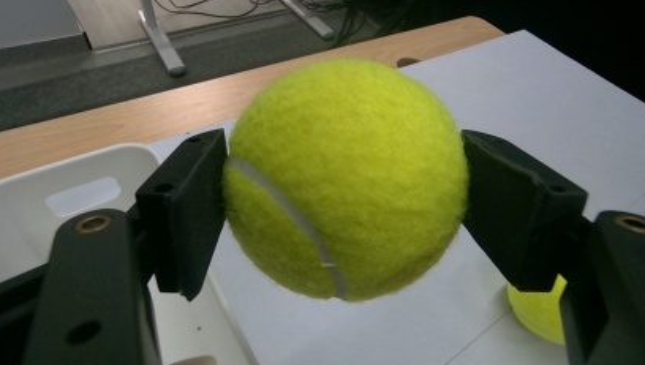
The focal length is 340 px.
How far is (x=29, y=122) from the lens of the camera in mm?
1198

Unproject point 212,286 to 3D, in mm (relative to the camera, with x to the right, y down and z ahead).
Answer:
(-54, 51, 168)

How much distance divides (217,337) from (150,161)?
0.417ft

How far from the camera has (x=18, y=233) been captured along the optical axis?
20.5 cm

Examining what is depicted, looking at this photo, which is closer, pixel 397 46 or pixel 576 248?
pixel 576 248

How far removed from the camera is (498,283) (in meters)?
0.291

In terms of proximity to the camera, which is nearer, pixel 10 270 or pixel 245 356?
pixel 245 356

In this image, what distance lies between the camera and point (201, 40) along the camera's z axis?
1.642m

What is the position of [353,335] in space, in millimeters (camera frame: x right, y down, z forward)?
(22, 112, 249)

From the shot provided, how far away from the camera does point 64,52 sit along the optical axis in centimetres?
144.8

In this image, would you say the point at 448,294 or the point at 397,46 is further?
the point at 397,46

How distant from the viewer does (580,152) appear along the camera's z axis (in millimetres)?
417

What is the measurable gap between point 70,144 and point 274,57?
140.5cm

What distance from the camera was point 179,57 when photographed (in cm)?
153.6

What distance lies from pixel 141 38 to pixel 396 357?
5.905ft

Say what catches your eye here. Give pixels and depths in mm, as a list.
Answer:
- ball [347,177]: 61 mm
- bin [38,207]: 210 mm

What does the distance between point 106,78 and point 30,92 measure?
0.261m

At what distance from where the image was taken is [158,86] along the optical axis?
1398 millimetres
